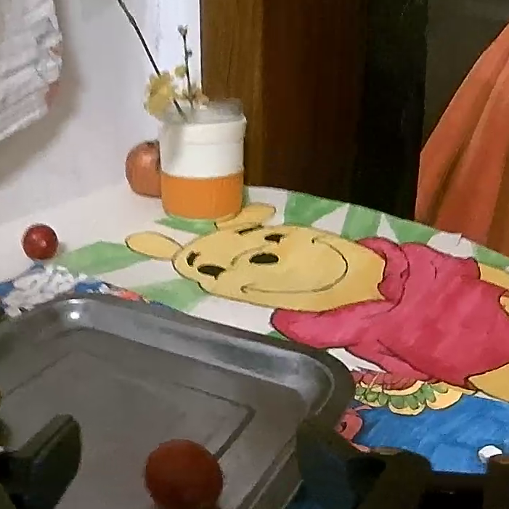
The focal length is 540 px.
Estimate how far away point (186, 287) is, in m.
0.389
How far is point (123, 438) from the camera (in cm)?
24.5
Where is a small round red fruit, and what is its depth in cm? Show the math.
Position in the image: (184, 478)
Edge pixels: (148, 491), (220, 467)
Span in the image = √((220 − 148)² + (491 − 467)²) = 76 px
Real span ≈ 2.9 cm
Distance = focal length × real span ÷ span in the image = 540 × 2.9 ÷ 76 = 20.6 cm
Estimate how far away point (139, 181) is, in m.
0.576
